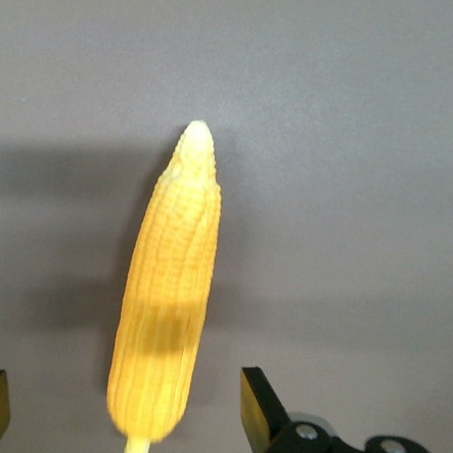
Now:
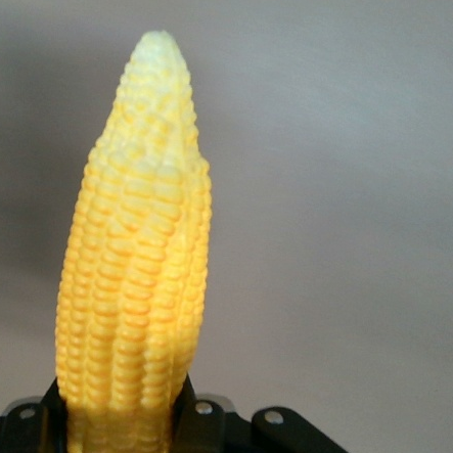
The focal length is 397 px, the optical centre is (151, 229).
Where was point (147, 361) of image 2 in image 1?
moved
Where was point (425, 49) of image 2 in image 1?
[12, 65]
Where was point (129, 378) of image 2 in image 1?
moved
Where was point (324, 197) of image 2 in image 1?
out of view
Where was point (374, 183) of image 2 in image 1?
[43, 227]
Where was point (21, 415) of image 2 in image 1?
on the gripper
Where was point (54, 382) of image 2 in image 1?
on the gripper
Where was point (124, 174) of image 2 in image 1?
moved
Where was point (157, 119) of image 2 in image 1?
moved
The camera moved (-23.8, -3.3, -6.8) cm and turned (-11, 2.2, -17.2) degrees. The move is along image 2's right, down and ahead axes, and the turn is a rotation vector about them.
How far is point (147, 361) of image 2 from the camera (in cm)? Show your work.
In image 1: it moved, so can't triangulate
Estimated depth ≈ 11.4 cm
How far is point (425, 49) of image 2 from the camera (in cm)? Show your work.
In image 1: (12, 65)
Lens distortion: small
Without the rotation = (12, 65) rotated by (11, -2.2, 17.2) degrees = (52, -78)
Disparity in x = 52 - 425 = -373 px
Pixels from centre = 52 - 151 = -99 px
Depth = (focal length × move right - pixels from centre × move ahead) / disparity = (397 × (-23.8) - (-99) × (-6.8)) / (-373) = (-9448.6 - 673.2) / (-373) = -10121.8 / (-373) = 27.1 cm
